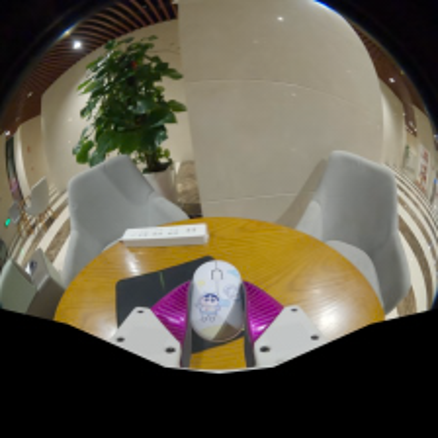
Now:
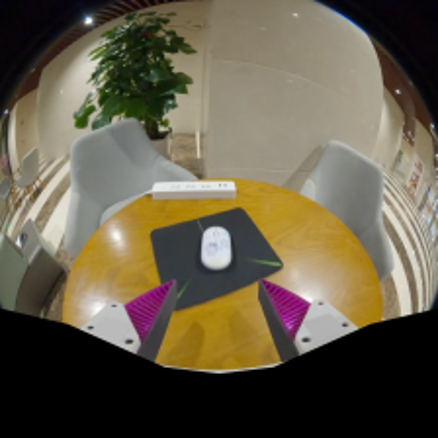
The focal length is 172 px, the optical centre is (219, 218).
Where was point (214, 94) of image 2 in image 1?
[194, 121]
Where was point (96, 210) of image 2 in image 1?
[96, 247]
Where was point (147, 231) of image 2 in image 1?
[115, 281]
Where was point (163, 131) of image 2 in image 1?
[164, 163]
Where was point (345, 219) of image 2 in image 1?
[358, 239]
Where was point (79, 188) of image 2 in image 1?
[77, 226]
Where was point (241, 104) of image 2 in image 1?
[225, 127]
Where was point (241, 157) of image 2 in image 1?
[235, 186]
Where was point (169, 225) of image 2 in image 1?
[133, 277]
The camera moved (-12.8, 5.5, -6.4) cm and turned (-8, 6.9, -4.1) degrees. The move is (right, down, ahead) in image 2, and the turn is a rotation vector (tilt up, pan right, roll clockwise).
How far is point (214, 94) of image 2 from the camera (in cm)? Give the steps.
Same point in image 1: (194, 121)
Lens distortion: too large to triangulate
Depth ≈ 64.0 cm
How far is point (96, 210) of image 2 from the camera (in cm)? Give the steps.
Same point in image 1: (96, 247)
Lens distortion: too large to triangulate
Depth ≈ 77.5 cm
